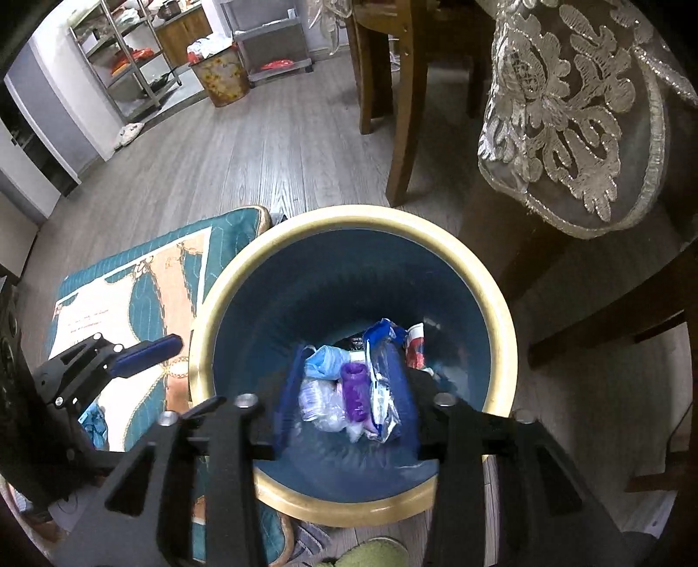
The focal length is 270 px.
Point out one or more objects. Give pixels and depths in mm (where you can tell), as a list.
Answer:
- chair (406, 109): 347 mm
- light blue mask (324, 362): 342 mm
- round bin (493, 305): 179 mm
- purple bottle (354, 391): 336 mm
- crinkly clear bag (320, 404)
- wooden floor (261, 144): 747 mm

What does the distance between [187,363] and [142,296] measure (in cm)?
13.3

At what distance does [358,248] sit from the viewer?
0.848 feet

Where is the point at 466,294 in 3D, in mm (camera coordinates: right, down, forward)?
(98, 7, 205)

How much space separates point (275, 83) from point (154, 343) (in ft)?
4.405

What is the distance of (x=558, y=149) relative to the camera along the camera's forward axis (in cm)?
11.1

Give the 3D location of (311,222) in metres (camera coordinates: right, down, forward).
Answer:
(-0.031, -0.057, 0.235)

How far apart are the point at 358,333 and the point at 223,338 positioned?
25.0 cm

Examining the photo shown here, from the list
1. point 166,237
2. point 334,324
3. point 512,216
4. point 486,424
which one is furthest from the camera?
point 334,324

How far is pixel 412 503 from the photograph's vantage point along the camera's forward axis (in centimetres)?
13.0

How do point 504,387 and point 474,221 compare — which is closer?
point 504,387

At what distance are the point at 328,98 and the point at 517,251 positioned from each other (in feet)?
3.076

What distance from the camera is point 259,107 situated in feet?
2.922

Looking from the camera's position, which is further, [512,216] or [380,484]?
[512,216]

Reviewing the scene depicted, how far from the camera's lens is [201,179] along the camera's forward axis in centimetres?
72.7

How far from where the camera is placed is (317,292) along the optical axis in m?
0.309

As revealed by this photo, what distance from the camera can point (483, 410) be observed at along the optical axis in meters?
0.158

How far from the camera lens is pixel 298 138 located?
728 millimetres
